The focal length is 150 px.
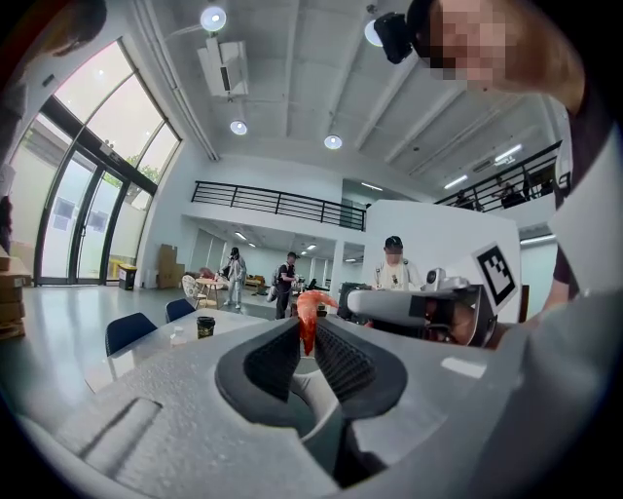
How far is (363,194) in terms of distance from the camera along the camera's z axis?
598.5 cm

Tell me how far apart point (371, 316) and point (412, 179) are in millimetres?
7804

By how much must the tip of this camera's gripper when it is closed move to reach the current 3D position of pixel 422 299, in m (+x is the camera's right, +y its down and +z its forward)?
(0.095, -0.006, 0.001)

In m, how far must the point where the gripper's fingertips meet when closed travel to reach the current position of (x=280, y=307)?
2.978

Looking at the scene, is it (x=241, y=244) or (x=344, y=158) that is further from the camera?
(x=241, y=244)

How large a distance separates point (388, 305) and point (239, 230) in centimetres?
634.5

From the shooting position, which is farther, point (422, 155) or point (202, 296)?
point (422, 155)

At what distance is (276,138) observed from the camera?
4.818 metres

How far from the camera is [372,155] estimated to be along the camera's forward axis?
523.5 cm

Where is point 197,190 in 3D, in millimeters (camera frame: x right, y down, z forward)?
(-3898, -1986, 4173)

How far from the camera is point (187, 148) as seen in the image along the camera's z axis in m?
3.213

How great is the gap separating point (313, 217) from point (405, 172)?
4.851 meters

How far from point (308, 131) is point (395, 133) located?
311.5cm

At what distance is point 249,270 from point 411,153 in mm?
9422

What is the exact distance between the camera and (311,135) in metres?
4.697

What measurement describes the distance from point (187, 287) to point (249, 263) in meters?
6.048

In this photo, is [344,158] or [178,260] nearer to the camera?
[178,260]

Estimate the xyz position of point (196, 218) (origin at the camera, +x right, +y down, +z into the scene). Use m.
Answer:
(-4.166, -1.066, 4.563)

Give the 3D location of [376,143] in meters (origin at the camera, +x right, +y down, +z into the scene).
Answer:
(2.517, -3.949, 4.614)

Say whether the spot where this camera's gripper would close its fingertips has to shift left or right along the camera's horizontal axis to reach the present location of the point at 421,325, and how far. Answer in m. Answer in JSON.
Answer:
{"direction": "right", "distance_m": 0.095}

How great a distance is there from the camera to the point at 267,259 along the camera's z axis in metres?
7.992

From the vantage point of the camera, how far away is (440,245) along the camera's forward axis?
222.7cm

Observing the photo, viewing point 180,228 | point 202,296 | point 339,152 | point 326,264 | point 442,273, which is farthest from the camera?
point 326,264

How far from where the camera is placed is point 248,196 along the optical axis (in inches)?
177.59

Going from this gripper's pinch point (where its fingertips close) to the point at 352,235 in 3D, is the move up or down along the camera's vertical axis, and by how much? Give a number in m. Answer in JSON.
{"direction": "up", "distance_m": 0.469}

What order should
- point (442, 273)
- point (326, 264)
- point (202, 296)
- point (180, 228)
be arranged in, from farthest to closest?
point (326, 264) > point (180, 228) > point (202, 296) > point (442, 273)

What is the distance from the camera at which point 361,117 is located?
3717mm
